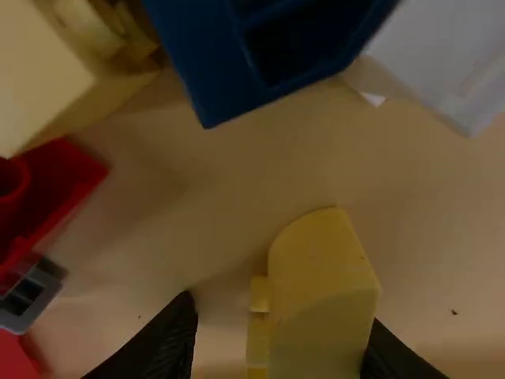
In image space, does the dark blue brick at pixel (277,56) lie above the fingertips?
Yes
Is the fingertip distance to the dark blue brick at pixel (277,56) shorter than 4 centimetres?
No
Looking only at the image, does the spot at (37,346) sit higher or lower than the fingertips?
Lower
